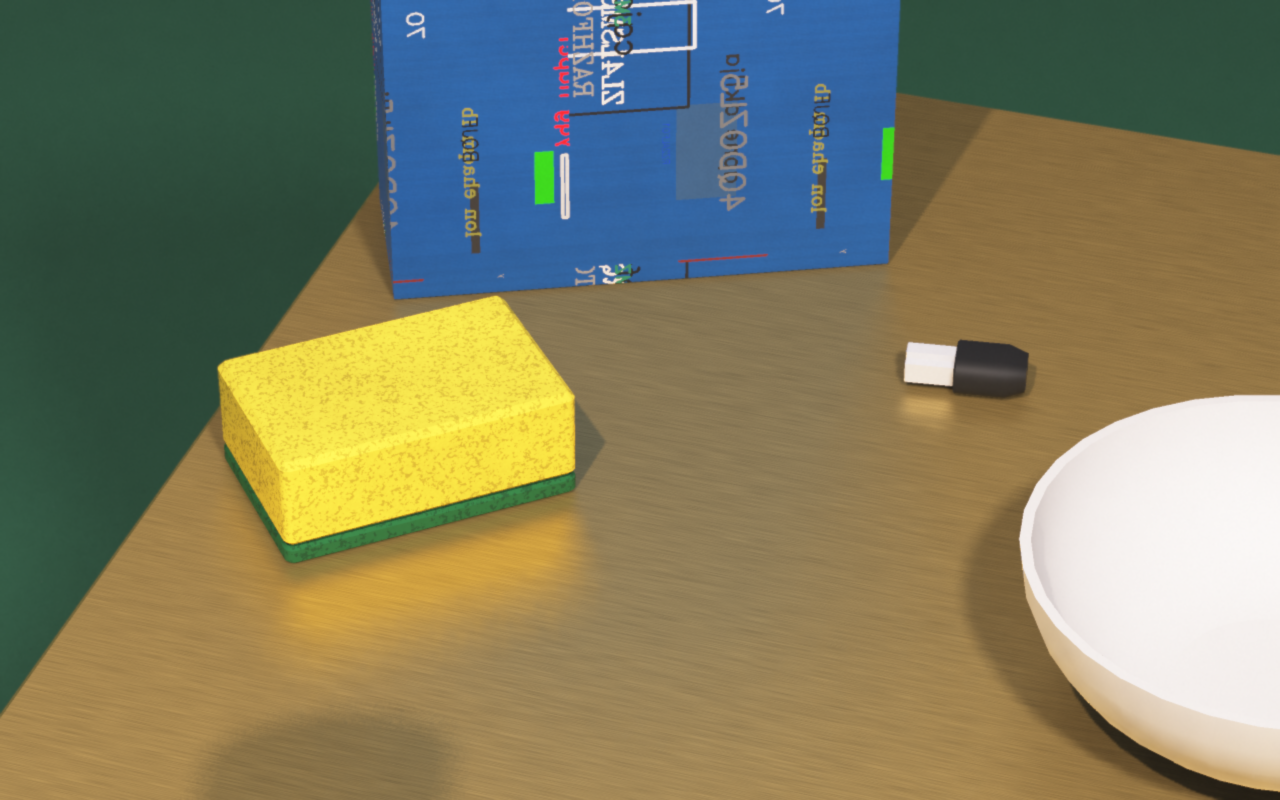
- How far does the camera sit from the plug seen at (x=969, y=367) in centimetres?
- That's 116.0 cm.
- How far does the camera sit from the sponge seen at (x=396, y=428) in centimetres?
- That's 109.3 cm.
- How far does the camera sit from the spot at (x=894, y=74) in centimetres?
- That's 118.5 cm.
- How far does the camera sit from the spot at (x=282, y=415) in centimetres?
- That's 109.8 cm.
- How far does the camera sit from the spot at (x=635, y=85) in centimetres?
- That's 117.5 cm.
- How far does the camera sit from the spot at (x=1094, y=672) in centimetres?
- That's 98.8 cm.
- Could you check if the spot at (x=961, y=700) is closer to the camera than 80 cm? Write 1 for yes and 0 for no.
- 0
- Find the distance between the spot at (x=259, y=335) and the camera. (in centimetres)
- It's 233.3 cm away.
